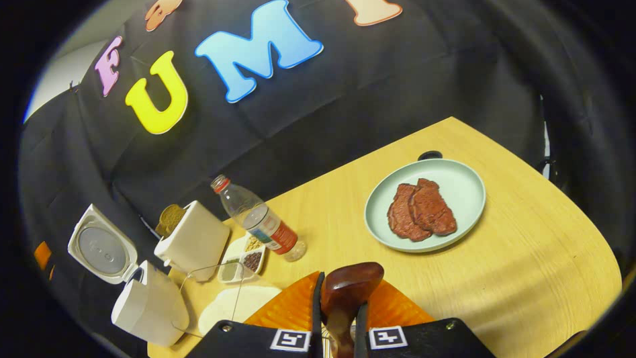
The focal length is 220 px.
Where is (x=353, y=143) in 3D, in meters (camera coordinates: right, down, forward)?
(0.107, -0.123, 0.647)

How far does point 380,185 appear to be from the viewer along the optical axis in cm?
38.3

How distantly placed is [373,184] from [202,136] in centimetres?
60.4

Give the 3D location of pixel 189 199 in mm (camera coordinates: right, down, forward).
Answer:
(-556, 99, 809)

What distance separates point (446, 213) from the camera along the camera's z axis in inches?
10.08

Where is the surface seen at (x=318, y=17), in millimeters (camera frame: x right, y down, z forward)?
(-16, -531, 459)

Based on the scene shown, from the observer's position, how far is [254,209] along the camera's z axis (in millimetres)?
343

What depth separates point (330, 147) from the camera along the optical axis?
2.181 ft

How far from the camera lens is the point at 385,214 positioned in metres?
0.342

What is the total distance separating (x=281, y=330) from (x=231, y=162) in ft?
2.400

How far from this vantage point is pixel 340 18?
45.4 cm

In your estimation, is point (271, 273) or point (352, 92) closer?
point (271, 273)

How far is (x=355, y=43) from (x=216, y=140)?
0.564 m

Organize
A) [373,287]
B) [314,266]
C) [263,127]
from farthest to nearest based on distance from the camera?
[263,127] > [314,266] > [373,287]

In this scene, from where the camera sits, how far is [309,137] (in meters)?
0.656

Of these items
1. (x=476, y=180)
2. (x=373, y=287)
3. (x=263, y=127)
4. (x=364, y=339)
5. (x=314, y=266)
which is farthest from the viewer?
(x=263, y=127)

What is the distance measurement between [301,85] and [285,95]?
0.058 metres

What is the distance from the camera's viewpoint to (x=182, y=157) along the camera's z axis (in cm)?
71.7

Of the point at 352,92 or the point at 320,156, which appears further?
the point at 320,156

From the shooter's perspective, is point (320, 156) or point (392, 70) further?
point (320, 156)

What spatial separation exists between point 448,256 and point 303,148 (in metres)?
0.547

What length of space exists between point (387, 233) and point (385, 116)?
0.418 m

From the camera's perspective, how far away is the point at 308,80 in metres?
0.566
